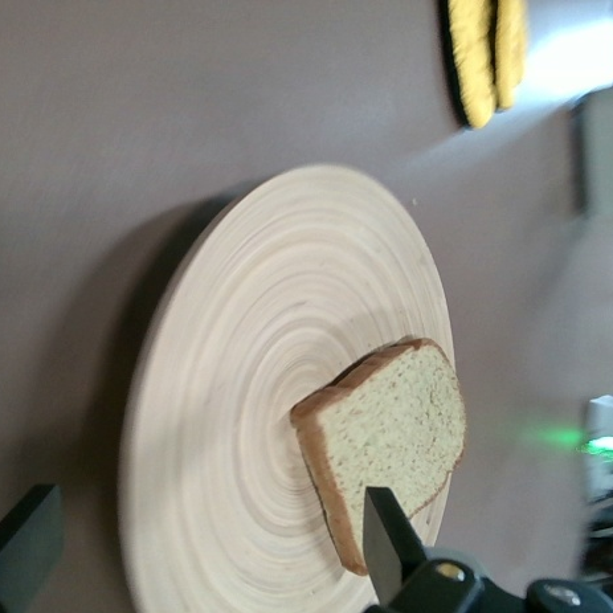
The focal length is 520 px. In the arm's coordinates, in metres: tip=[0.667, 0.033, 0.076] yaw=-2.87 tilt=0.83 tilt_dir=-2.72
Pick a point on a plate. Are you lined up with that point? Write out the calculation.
Plate: at (254, 399)
Spot straight below the gripper: (125, 488)
Offset right in the picture ≈ 0.095 m
Offset up in the picture ≈ 0.024 m
Picture right, in the arm's axes = (cos(yaw), sin(yaw)) = (cos(-2.87), sin(-2.87)) = (-0.963, -0.268)
Picture up, in the arm's axes = (-sin(yaw), cos(yaw)) = (0.268, -0.963)
Move = offset right × picture right + offset up × picture up = 0.095 × (-0.963, -0.268) + 0.024 × (0.268, -0.963) = (-0.085, -0.049) m
Goal = tip + move = (0.667, 0.033) + (-0.085, -0.049) = (0.582, -0.016) m
Distance to move = √((-0.085)² + (-0.049)²) = 0.098 m
Lined up (within 0.02 m)? 0.098 ≥ 0.02, so no
